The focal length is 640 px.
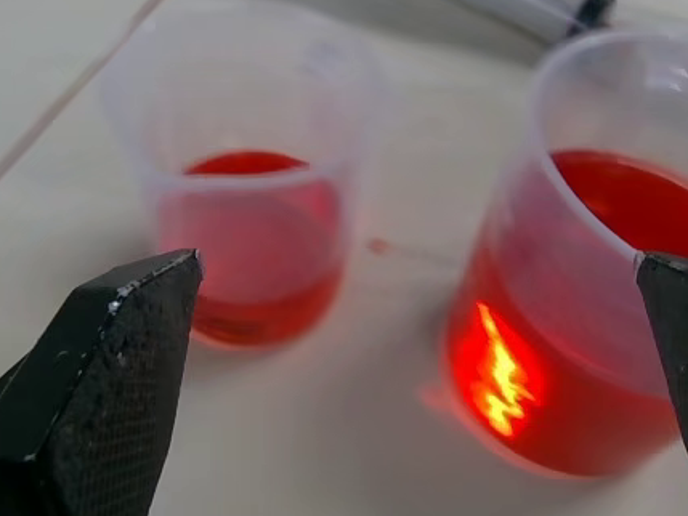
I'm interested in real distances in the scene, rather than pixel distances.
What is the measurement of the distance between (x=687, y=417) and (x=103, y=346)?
0.076m

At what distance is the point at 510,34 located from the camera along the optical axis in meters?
0.340

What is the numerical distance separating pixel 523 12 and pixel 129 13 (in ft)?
0.672

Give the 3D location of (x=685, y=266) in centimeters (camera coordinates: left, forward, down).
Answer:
(-4.9, 9.0, 0.1)

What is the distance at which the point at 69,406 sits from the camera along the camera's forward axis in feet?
0.203

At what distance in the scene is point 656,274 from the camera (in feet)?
0.315

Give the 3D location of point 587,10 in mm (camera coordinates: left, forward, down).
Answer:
(-128, 323, -130)

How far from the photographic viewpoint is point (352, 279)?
238 mm

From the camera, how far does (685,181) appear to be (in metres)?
0.185

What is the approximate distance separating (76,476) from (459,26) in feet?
1.068

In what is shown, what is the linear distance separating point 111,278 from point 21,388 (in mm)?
22

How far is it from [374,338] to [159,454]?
0.484 ft

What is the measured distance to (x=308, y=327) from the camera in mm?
223

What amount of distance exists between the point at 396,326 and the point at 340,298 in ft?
0.074

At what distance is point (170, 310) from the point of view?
0.089 metres

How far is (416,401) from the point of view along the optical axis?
0.214 metres

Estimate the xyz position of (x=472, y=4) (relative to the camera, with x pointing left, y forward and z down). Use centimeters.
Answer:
(-7.1, 34.4, -14.1)

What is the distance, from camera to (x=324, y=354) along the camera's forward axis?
22.1cm
